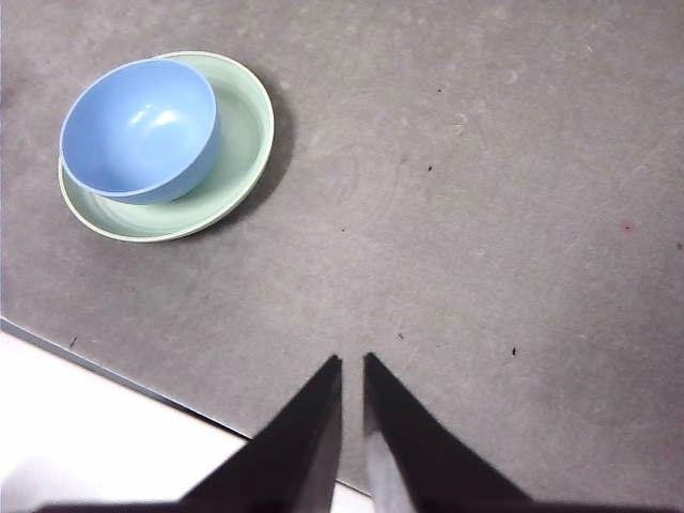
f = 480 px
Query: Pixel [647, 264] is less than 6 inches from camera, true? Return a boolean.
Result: false
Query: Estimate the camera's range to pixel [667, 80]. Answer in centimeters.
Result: 42.4
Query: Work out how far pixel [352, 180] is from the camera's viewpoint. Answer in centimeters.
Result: 42.3
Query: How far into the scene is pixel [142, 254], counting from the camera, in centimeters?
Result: 42.2
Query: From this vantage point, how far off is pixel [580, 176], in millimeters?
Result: 399
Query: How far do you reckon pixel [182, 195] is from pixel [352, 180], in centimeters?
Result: 14.6
